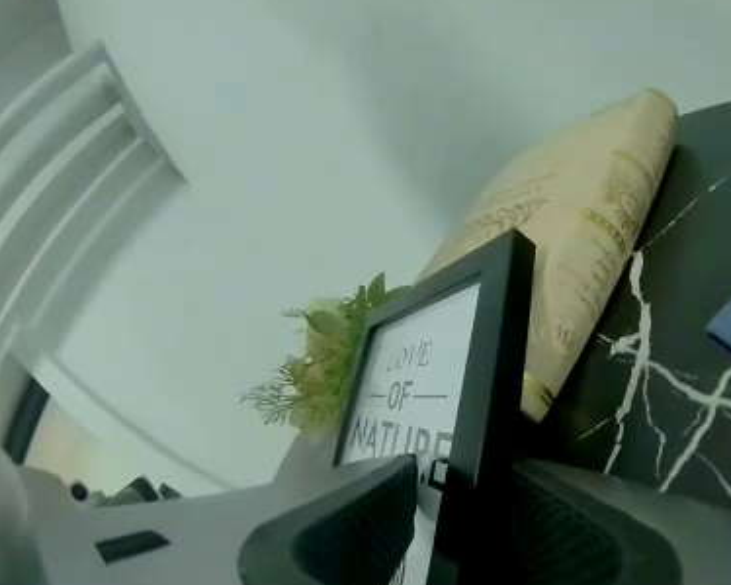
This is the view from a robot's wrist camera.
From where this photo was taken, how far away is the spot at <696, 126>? 105mm.
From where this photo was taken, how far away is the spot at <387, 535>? 82mm.
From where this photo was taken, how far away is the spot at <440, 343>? 118mm.
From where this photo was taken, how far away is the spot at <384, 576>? 77mm.
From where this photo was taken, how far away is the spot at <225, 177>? 761mm.
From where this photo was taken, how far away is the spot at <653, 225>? 107mm.
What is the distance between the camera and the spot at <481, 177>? 394mm.
